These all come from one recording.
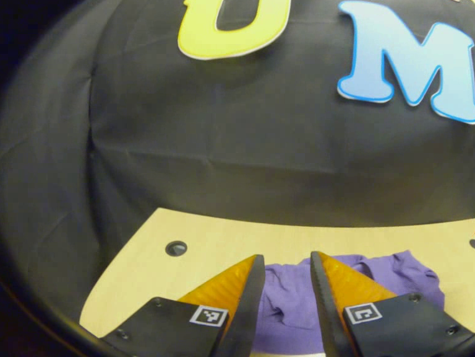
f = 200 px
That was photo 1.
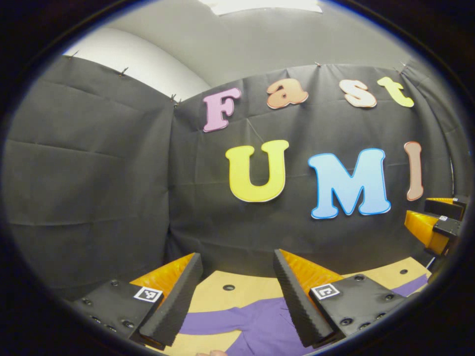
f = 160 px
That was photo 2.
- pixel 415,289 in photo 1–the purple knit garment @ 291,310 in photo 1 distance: 25.2 cm
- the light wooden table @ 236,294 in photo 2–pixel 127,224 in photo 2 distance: 78.6 cm
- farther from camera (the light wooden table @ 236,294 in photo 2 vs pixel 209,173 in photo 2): pixel 209,173 in photo 2
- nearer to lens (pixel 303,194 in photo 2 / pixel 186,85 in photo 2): pixel 303,194 in photo 2
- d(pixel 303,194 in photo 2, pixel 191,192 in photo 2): 73.4 cm
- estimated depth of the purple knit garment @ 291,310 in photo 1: 26.6 cm
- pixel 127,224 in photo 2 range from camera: 78.3 cm
